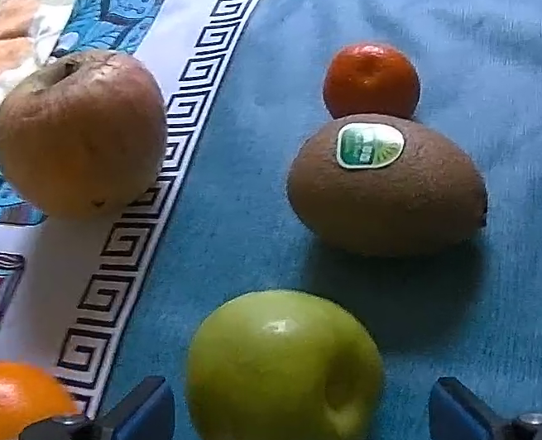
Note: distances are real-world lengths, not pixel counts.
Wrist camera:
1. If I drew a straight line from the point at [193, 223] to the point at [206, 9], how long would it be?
About 147 millimetres.
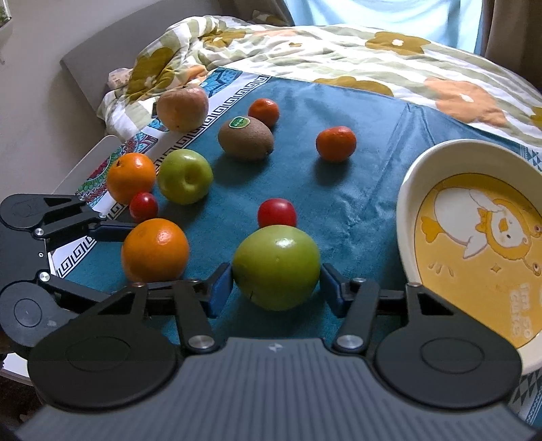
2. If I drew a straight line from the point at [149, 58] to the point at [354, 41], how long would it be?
About 898 millimetres.
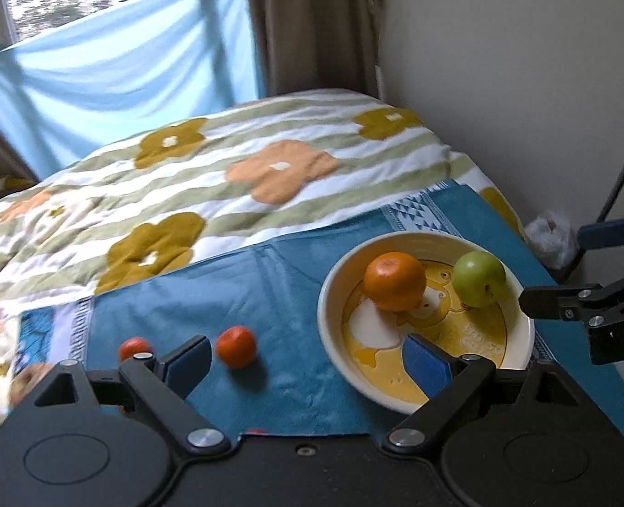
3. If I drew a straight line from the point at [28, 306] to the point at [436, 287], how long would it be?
About 891 millimetres.
